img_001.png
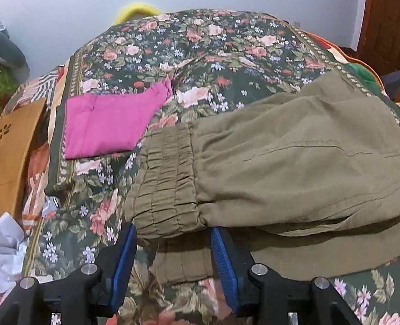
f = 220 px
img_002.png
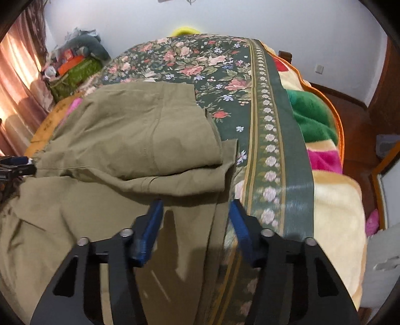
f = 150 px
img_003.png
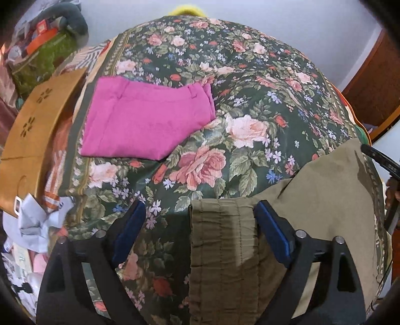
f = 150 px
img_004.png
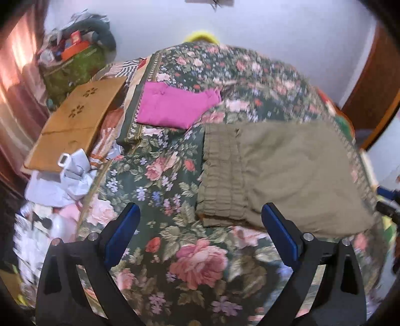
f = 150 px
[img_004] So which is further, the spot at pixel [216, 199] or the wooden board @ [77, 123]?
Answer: the wooden board @ [77, 123]
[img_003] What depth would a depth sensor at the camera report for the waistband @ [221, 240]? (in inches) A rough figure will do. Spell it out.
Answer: four inches
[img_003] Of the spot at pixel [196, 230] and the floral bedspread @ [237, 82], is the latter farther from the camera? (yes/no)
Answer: yes
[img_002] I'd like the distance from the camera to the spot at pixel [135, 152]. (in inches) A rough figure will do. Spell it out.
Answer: six inches
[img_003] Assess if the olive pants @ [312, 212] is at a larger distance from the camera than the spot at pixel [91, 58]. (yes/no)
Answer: no
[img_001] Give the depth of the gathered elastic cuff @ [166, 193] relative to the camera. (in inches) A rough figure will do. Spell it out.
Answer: six inches
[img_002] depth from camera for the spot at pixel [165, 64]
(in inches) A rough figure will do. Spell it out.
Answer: nineteen inches
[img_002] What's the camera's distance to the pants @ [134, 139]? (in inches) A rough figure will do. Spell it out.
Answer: six inches
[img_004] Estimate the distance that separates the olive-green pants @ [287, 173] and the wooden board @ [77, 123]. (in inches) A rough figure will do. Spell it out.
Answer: twenty-four inches
